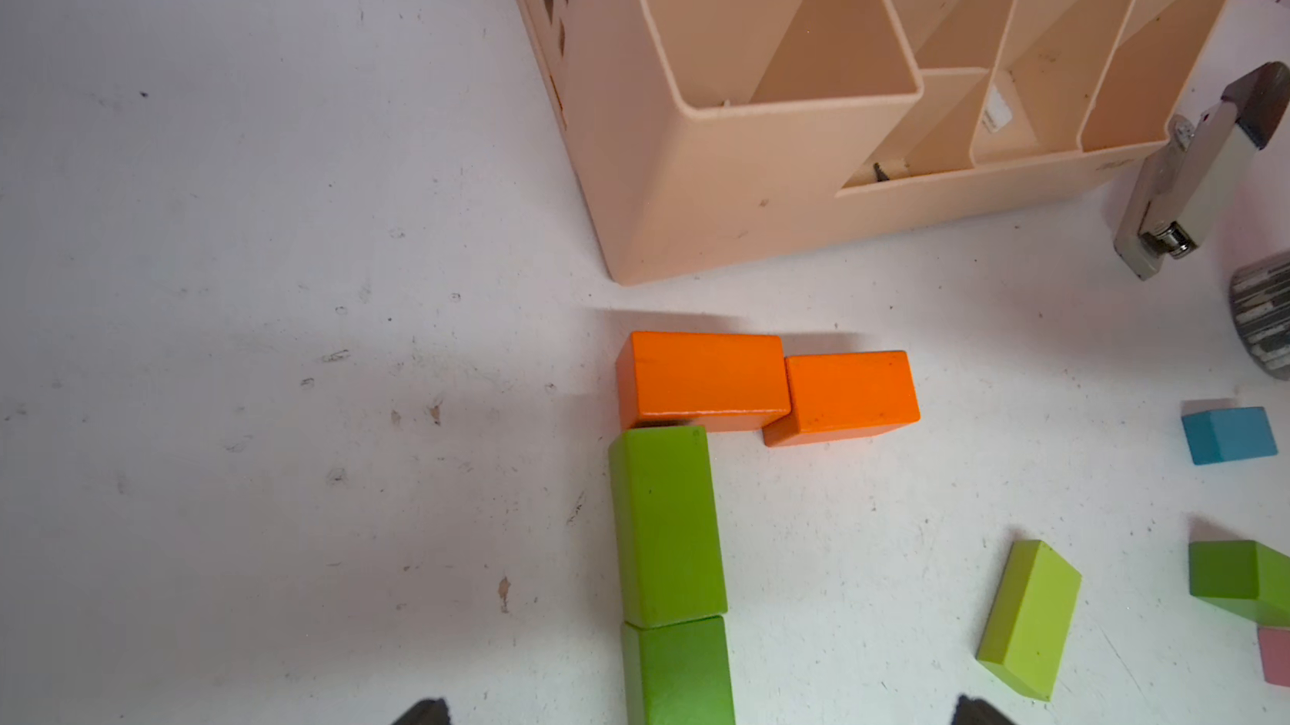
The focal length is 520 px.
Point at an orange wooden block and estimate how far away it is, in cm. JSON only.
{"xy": [854, 395], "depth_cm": 20.0}
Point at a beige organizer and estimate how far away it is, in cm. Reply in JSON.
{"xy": [685, 116], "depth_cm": 12.4}
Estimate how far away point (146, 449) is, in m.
0.149
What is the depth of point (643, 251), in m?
0.182
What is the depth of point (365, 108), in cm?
18.9
